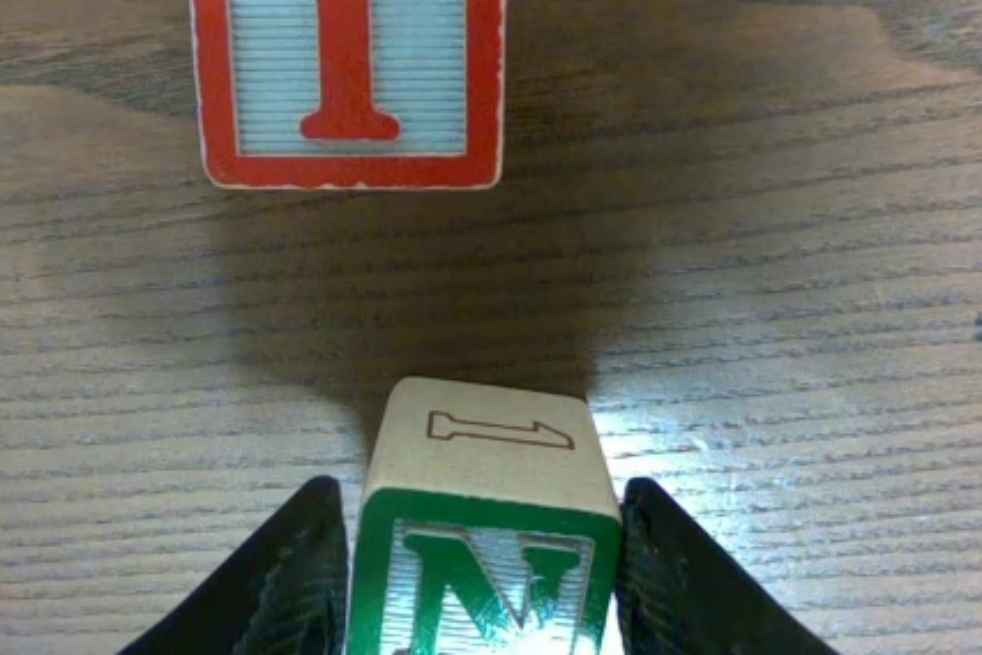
How far do the arm's fingertips sit from the cube at column 492, row 520? Tell me briefly.
Answer: approx 0.5 inches
